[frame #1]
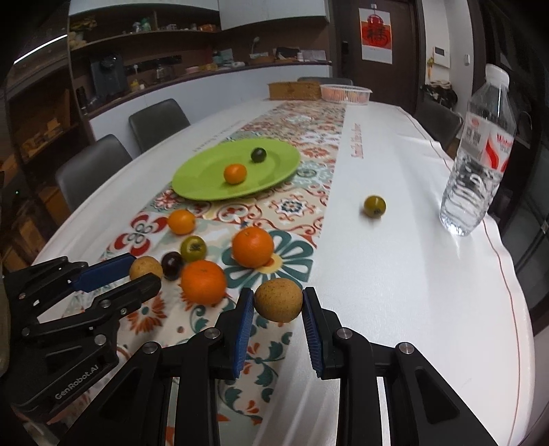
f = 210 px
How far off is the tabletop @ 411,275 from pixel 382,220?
Around 81 millimetres
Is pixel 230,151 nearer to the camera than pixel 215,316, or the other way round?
Pixel 215,316
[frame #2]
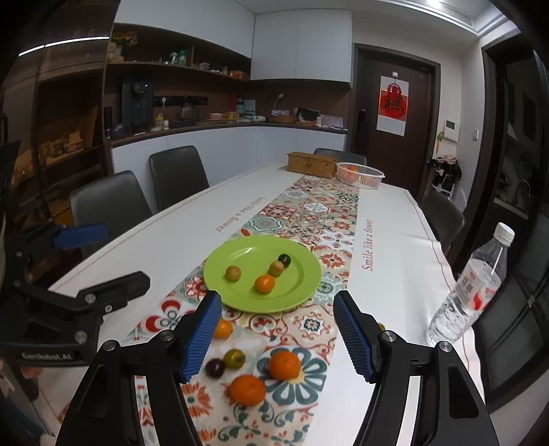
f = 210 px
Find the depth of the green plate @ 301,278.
Around 382 millimetres
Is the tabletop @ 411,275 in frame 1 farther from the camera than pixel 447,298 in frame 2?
No
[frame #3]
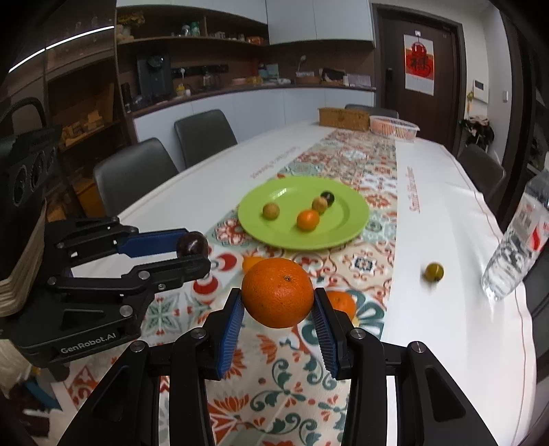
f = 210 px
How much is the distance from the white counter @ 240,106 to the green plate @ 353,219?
Around 1428 millimetres
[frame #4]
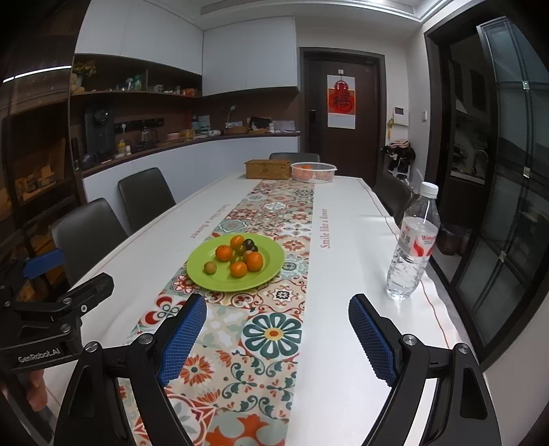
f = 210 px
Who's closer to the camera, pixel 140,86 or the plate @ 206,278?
The plate @ 206,278
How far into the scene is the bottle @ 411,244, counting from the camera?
Around 294 millimetres
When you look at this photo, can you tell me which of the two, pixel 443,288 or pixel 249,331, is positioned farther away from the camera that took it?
Pixel 443,288
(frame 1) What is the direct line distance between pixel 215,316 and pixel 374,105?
Around 1119 millimetres
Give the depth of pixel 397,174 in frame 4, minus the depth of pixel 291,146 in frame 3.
1194 millimetres
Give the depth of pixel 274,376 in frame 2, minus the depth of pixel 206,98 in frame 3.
-841 millimetres
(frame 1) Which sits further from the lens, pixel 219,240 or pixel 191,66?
Pixel 191,66
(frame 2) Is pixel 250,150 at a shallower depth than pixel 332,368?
No
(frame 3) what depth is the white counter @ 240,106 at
Around 1329 millimetres
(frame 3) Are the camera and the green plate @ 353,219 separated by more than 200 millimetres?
Yes
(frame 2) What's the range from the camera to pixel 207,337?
Around 83 millimetres
